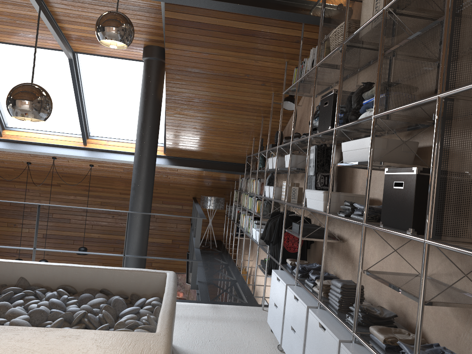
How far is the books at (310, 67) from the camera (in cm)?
382.0
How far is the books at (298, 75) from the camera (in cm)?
419.1
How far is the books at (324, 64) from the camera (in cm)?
354.9
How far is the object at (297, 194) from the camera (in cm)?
399.3
